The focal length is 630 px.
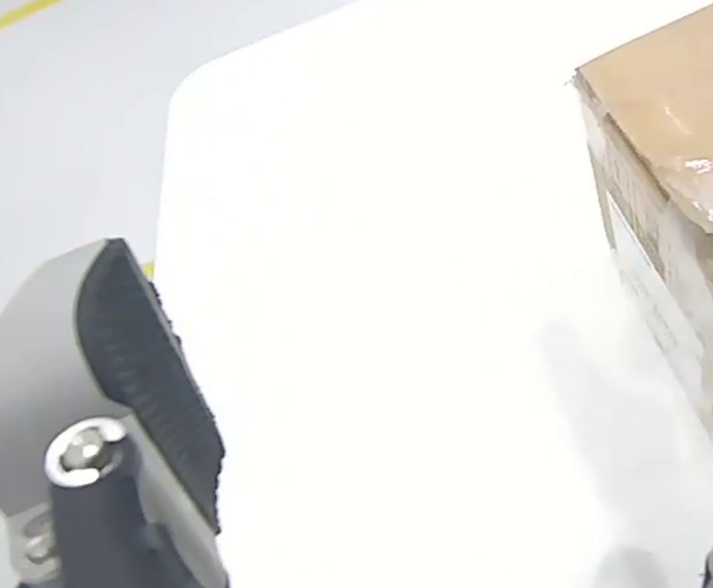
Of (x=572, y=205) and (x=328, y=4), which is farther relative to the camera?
(x=328, y=4)

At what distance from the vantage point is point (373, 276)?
1.559ft

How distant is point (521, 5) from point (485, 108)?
0.123 metres

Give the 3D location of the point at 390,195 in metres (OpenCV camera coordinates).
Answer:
(0.028, -0.078, 0.504)

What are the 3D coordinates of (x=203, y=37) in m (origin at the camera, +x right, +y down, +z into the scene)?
(-0.447, -0.752, 1.898)

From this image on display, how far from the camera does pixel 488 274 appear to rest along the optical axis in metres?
0.435

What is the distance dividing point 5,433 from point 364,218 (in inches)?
16.56

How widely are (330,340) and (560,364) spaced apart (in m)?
0.167

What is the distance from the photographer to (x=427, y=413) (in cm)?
40.8

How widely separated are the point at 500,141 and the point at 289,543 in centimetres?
32.4

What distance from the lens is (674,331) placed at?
0.302 metres

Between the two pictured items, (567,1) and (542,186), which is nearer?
(542,186)

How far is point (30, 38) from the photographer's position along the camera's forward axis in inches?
90.81

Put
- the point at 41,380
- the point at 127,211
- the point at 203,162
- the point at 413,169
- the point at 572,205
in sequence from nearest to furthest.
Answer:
the point at 41,380 → the point at 572,205 → the point at 413,169 → the point at 203,162 → the point at 127,211

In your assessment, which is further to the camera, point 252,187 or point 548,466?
point 252,187

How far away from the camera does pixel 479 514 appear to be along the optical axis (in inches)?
14.41

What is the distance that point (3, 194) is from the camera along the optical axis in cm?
190.8

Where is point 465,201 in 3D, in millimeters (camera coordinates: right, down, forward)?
(83, -70, 472)

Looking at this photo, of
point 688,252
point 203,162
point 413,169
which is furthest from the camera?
point 203,162

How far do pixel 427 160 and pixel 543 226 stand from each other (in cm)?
12.0

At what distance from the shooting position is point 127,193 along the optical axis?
5.553 ft

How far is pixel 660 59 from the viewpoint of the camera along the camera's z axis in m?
0.256

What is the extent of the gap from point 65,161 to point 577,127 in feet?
5.661
